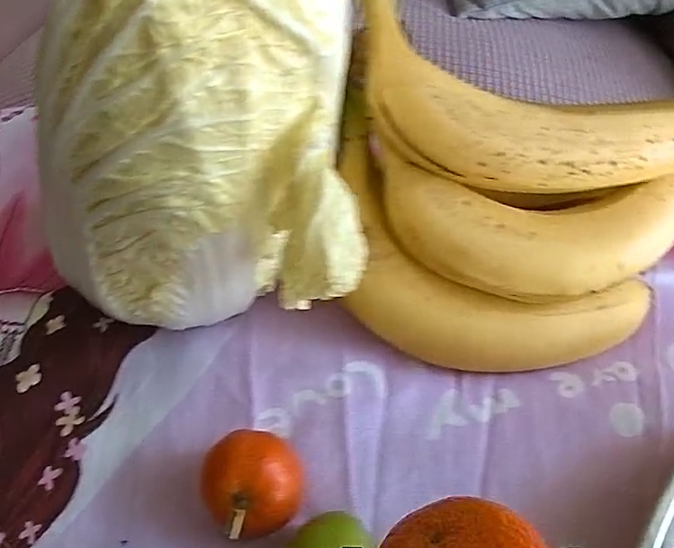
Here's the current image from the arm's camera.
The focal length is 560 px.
the napa cabbage at pixel <190, 138> camera distance (cm): 14
estimated depth of the point at <500, 156> (cm): 19
sensor-to-point at <565, 120> distance (cm): 19
estimated depth of the small tangerine at pixel <253, 481> (cm): 17
the point at <184, 313> depth (cm): 22
